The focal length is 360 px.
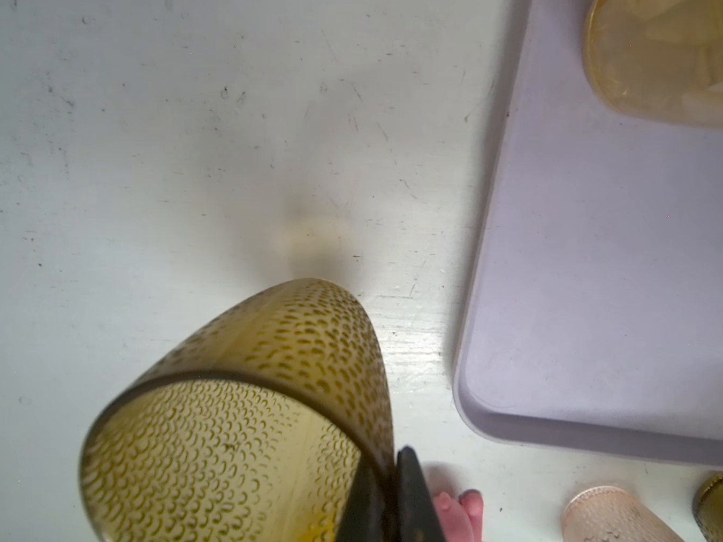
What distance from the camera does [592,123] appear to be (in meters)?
0.150

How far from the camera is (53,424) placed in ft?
0.696

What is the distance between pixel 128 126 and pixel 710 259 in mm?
278

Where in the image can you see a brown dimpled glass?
[235, 446]

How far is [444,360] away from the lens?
190mm

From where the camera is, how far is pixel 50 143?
6.69 inches

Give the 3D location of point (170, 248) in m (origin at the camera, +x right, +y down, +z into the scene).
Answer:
(-0.091, -0.011, 0.180)

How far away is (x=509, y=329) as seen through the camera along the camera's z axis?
0.179m

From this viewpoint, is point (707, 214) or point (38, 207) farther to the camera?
point (38, 207)

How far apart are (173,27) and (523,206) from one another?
0.168 m

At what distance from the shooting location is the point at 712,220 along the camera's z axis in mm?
158

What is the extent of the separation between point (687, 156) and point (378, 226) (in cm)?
14.3

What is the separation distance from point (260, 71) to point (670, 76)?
149 mm

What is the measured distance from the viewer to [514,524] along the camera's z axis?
220mm

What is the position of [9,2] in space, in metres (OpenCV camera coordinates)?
(-0.144, -0.103, 0.155)

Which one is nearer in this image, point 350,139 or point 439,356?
point 350,139

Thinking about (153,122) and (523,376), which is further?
(523,376)

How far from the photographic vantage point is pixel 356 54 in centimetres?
15.2
